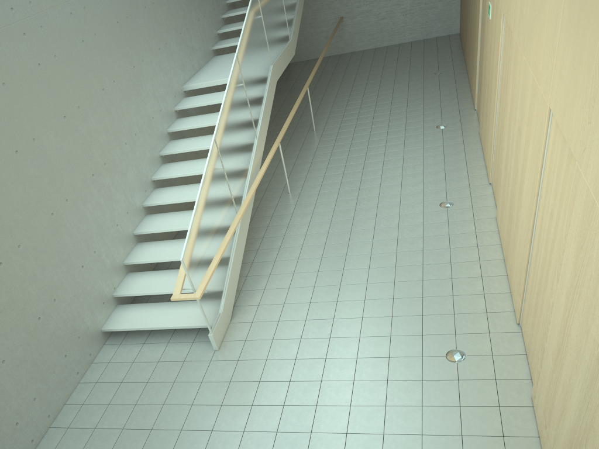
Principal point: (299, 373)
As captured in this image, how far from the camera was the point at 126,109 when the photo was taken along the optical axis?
21.6ft

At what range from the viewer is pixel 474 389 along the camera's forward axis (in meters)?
4.47

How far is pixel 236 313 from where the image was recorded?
6011 mm

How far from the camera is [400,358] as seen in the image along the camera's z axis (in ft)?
16.2

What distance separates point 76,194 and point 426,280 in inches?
162

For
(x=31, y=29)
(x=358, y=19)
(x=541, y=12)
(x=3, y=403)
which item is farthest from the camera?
(x=358, y=19)

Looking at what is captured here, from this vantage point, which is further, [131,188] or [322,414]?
[131,188]

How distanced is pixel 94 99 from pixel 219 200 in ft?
6.67

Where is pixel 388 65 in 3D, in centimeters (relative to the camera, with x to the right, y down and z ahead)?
(221, -762, 1229)

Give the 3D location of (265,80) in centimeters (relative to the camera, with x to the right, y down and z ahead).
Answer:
(-51, -433, 735)

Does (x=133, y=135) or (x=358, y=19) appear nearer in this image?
(x=133, y=135)

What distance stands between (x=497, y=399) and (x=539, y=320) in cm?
76

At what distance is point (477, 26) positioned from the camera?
8.56 metres

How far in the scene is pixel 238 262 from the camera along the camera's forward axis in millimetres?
6200

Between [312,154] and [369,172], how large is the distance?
1555 mm

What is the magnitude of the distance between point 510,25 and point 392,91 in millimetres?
6245

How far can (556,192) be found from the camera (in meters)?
3.49

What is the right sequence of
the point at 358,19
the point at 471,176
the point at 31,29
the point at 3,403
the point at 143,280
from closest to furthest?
the point at 3,403
the point at 31,29
the point at 143,280
the point at 471,176
the point at 358,19

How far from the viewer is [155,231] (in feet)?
21.7

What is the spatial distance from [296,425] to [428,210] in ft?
13.2

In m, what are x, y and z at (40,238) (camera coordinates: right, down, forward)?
(-2.66, -1.39, 5.10)

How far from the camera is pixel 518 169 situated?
477cm
